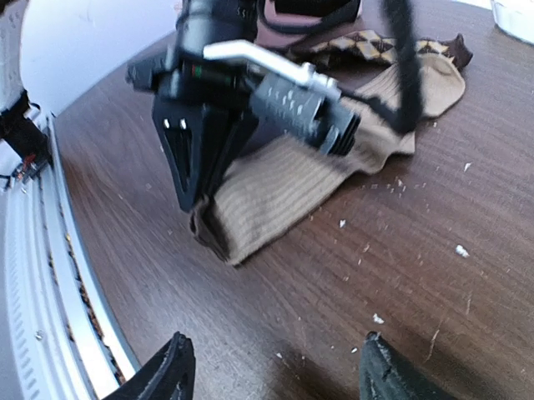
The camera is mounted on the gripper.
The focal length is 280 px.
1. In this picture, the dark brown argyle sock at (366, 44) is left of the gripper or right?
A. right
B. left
A.
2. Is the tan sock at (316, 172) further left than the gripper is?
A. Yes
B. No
B.
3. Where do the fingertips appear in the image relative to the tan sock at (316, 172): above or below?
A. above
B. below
B.
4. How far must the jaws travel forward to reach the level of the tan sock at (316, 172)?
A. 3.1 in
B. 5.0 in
B.
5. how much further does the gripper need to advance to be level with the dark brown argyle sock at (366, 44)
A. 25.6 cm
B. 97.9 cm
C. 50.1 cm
A.
